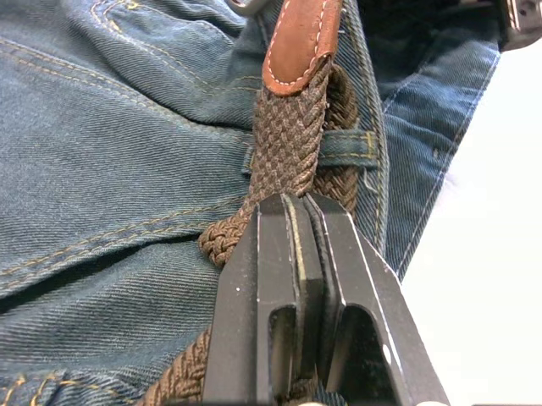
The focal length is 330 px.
Operator: Can you see whether the spot at column 195, row 79 or the braided belt at column 288, row 136 is farther from the camera?
Robot: The spot at column 195, row 79 is more distant.
Operator: distance camera the spot at column 21, row 342
Robot: The spot at column 21, row 342 sits about 3.1 in away.
Operator: Does the camera see the spot at column 310, row 356 from a shorter distance than the spot at column 40, row 105?
Robot: Yes
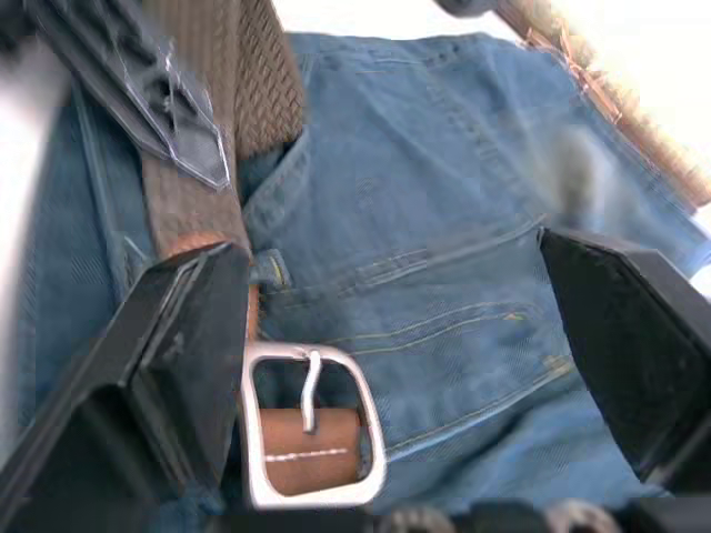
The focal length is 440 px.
Operator: Can you see whether the buckle at column 312, row 428 or the spot at column 458, row 301 is farther from the camera?
Robot: The spot at column 458, row 301 is more distant.
Operator: distance camera the spot at column 382, row 323
Robot: The spot at column 382, row 323 sits about 8.4 in away.
Operator: Does the camera see the spot at column 181, row 368 from a shorter distance than the spot at column 461, row 136?
Robot: Yes
